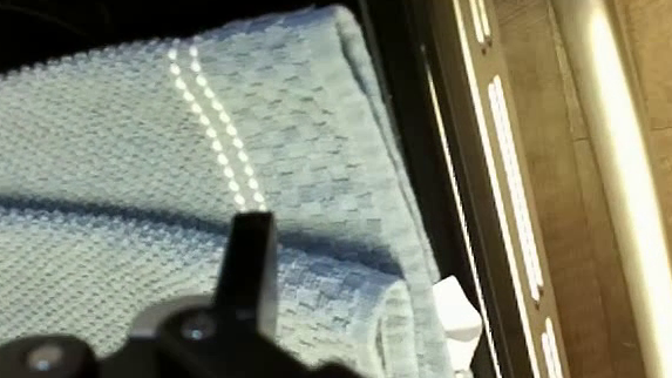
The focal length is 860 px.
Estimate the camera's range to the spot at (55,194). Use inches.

14.4 in

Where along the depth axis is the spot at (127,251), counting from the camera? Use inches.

13.5 in

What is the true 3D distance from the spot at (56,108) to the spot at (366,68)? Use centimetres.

13.7 cm

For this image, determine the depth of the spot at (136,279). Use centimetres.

35.3 cm

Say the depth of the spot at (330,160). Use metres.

0.308 m

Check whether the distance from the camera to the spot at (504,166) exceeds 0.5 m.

no

